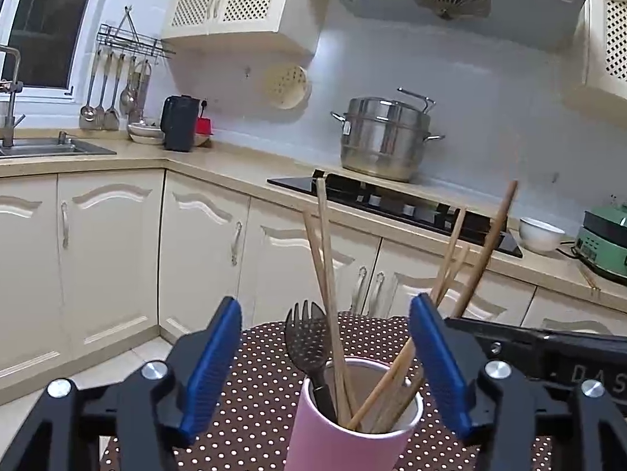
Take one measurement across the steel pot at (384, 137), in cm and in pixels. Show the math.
Real span ≈ 28.9 cm
Edges: (341, 148), (428, 129)
Apparent span = sqrt((428 - 341)^2 + (148 - 129)^2) = 89 px
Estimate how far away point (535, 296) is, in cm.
69.4
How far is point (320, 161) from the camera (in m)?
1.502
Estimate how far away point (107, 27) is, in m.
1.190
